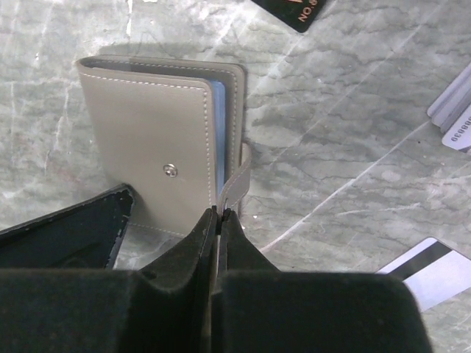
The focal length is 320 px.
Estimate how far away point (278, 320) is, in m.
0.030
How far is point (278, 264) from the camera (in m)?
0.230
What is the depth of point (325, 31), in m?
0.140
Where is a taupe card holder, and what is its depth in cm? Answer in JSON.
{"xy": [165, 103], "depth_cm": 14.8}
